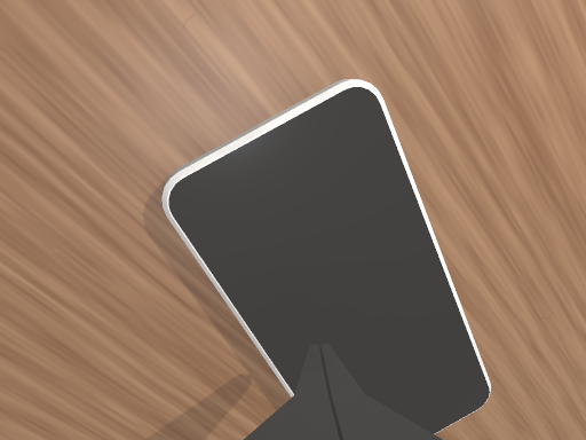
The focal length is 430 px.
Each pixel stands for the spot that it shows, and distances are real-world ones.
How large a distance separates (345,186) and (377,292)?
0.142 ft

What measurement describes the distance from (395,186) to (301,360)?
2.83 inches

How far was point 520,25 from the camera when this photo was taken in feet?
0.46

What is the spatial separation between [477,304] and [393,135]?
0.287 ft

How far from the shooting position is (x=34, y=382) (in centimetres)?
14.7

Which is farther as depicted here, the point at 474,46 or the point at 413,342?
the point at 413,342

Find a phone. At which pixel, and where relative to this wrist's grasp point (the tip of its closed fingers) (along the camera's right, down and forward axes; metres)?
(333, 253), offset (0.005, -0.031, 0.006)

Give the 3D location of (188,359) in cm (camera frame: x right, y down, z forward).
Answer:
(-3.8, 5.1, 15.7)

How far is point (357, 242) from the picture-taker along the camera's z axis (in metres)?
0.14

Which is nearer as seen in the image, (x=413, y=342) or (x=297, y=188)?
(x=297, y=188)

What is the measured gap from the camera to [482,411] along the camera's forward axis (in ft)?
0.66

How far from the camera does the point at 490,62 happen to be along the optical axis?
0.14 metres

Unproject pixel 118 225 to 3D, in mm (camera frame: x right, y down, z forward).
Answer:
(-55, 2, 134)

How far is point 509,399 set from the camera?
20.3cm

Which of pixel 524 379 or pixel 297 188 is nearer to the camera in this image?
pixel 297 188

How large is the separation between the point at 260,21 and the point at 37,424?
157 millimetres

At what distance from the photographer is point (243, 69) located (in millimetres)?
126

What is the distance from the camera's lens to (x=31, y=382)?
14.7cm
